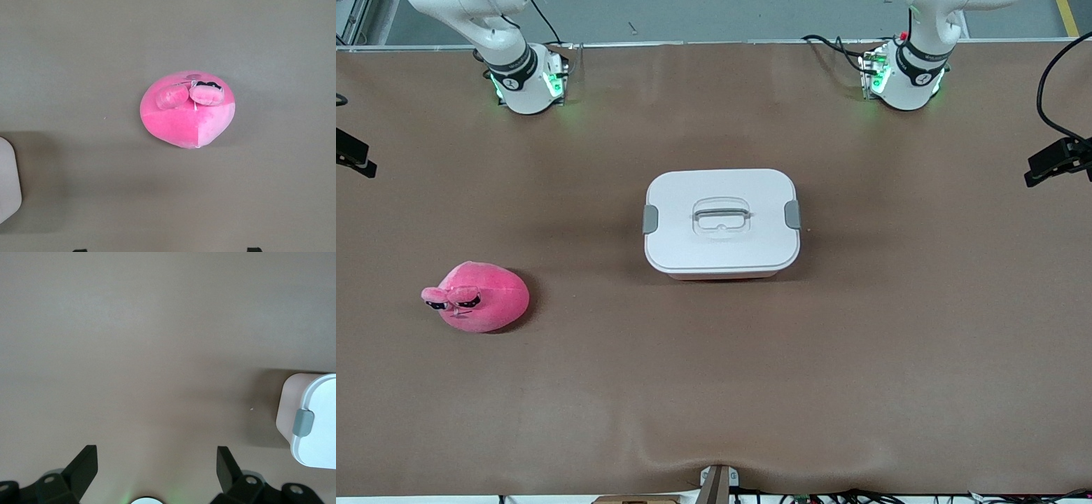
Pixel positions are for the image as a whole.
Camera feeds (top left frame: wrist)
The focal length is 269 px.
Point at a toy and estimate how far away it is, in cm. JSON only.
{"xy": [188, 115], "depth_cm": 45.9}
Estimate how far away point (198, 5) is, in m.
0.558
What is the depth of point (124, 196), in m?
0.649
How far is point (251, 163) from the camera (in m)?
0.625
